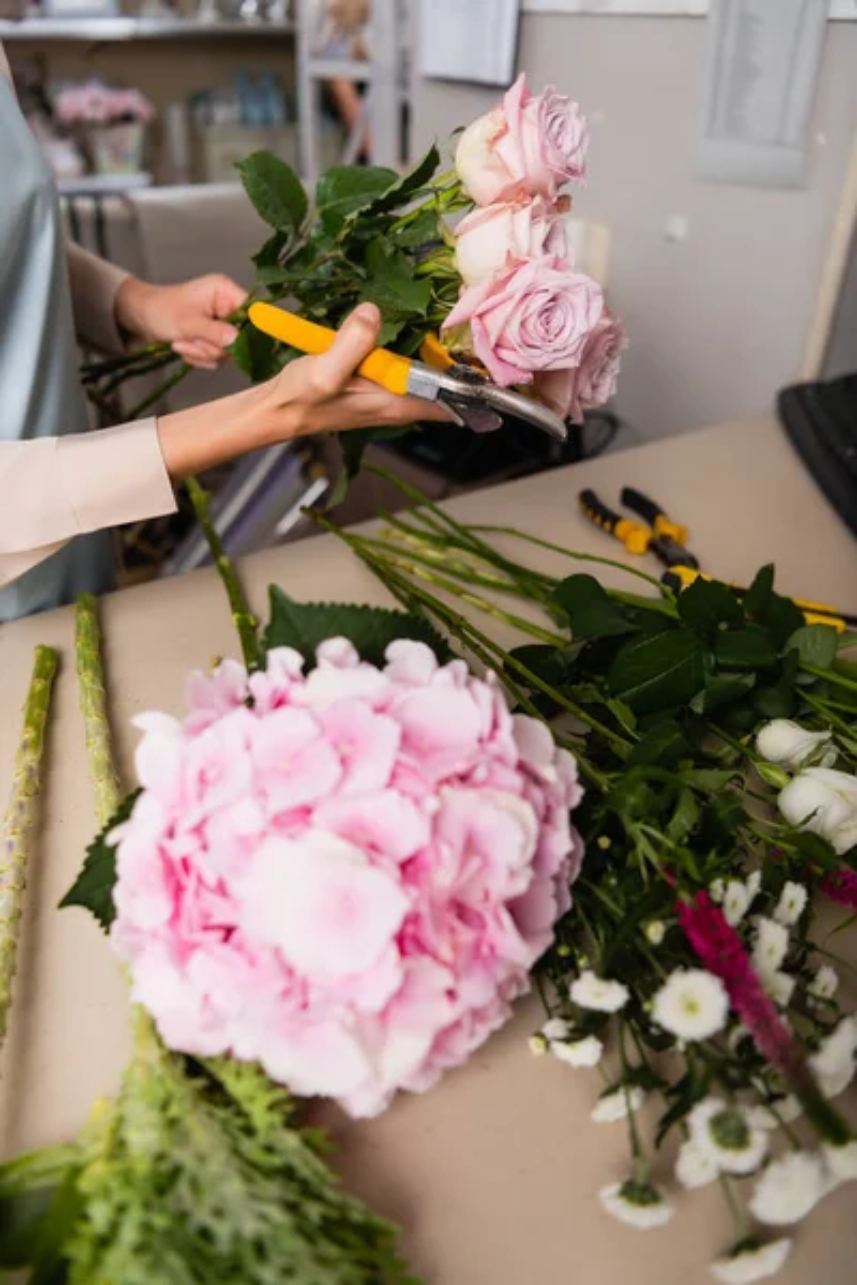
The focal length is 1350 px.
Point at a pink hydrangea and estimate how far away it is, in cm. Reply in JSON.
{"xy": [343, 866], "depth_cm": 53.8}
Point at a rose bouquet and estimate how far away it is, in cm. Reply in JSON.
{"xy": [435, 262], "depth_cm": 79.8}
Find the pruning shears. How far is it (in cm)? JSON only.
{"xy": [421, 375], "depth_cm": 75.7}
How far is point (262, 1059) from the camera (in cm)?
55.4
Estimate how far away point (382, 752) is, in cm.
55.5
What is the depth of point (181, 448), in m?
0.789
